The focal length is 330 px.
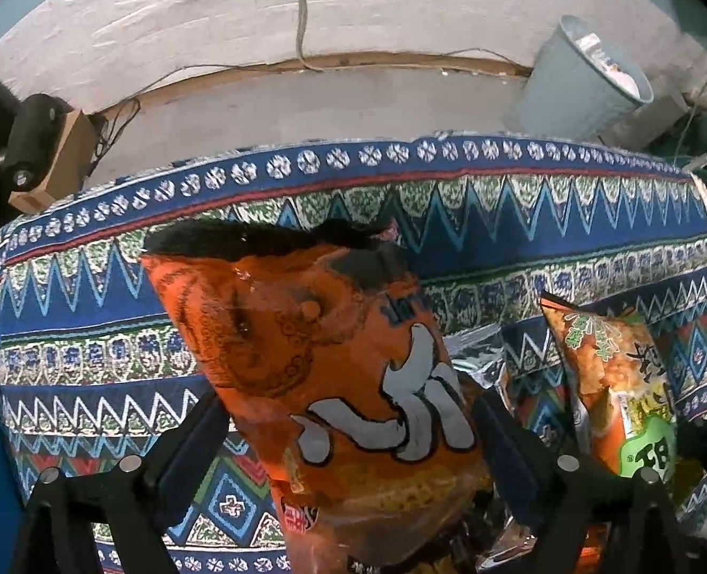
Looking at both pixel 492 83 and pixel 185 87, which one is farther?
pixel 492 83

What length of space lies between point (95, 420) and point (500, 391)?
0.21 m

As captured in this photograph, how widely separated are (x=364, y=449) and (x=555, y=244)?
0.15 metres

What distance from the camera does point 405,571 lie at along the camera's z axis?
82mm

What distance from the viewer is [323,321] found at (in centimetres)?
8.6

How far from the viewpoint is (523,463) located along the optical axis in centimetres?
6.6

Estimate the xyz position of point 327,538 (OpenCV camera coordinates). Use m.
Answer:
(-0.008, 0.081, 0.083)

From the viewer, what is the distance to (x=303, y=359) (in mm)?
83

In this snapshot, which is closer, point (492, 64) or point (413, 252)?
point (413, 252)

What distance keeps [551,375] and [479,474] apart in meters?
0.10

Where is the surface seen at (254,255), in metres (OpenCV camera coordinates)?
(-0.028, -0.009, 0.091)

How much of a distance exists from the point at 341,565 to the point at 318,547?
11 mm

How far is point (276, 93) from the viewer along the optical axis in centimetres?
59.9

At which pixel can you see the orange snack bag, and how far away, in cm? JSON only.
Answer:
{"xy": [329, 371], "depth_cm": 8.4}

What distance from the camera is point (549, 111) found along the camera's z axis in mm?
509

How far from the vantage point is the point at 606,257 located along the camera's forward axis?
16.2 centimetres

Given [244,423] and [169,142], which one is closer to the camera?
[244,423]

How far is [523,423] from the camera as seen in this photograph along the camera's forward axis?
152 mm
